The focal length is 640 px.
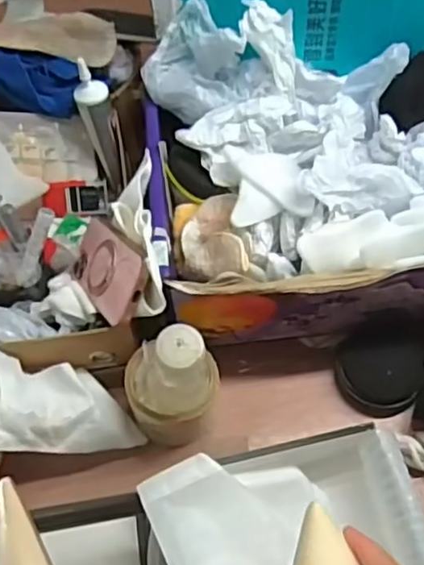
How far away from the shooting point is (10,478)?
22.87 inches

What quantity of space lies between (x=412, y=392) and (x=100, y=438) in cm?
32.2

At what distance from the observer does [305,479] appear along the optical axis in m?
0.591

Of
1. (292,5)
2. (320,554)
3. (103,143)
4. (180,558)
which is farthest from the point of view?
(103,143)

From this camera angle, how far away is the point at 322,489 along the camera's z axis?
602 mm

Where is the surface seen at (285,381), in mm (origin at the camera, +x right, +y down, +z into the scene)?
(81, 109, 692)

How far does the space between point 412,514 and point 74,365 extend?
13.85 inches

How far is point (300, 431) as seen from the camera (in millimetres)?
664

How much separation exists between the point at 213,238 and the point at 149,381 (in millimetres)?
153

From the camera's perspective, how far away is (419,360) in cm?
66.6

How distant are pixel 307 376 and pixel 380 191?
0.705ft

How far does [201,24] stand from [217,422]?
1.356 feet

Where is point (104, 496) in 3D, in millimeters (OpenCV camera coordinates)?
(-104, 207, 616)

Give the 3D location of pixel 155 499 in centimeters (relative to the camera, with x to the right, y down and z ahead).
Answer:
(-4.6, 17.7, 51.9)

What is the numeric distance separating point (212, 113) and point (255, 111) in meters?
0.044

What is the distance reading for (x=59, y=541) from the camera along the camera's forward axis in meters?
0.588

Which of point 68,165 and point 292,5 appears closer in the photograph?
point 292,5

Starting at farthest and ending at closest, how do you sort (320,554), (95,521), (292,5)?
(292,5)
(95,521)
(320,554)

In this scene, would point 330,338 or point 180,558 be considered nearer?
point 180,558

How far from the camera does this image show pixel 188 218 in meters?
0.659

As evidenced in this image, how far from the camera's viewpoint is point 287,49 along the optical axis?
0.669 meters

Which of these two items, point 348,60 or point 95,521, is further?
point 348,60

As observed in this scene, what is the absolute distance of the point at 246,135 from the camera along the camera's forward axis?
0.668 meters
